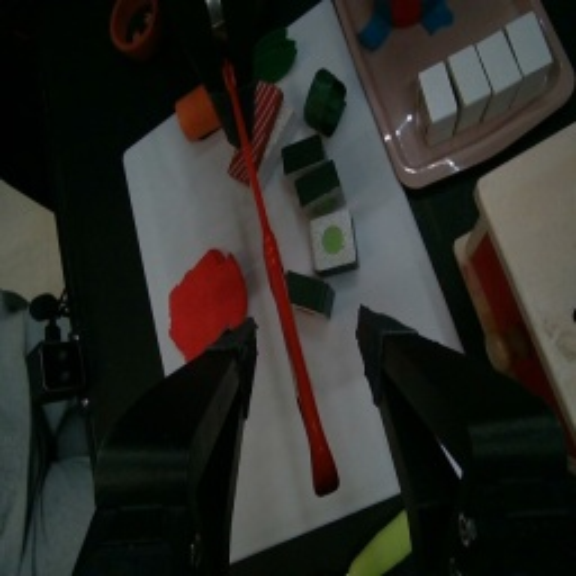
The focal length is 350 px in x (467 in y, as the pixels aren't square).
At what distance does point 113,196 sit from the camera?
0.402m

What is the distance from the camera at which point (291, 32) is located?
1.189 ft

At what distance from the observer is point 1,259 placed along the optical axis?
1.246m

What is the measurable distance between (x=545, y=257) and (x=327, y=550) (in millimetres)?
228

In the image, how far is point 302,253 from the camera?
0.325 m

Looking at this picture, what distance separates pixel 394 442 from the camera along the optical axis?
11.4cm

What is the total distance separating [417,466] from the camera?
4.19 inches

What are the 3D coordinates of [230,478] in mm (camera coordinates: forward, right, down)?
(108, -18, 44)

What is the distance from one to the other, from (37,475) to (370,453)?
1.861 feet

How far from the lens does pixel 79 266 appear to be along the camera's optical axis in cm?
40.3

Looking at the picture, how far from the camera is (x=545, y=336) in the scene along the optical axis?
179 mm

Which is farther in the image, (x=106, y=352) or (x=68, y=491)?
(x=68, y=491)

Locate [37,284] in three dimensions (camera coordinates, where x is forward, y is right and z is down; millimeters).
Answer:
(1188, -857, -3)

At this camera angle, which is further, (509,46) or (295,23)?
(295,23)

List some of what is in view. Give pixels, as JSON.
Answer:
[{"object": "knife handle", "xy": [313, 417]}]

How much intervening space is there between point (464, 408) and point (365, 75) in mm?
302

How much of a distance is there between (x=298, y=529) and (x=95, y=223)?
32.9 cm

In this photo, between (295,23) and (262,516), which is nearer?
(262,516)
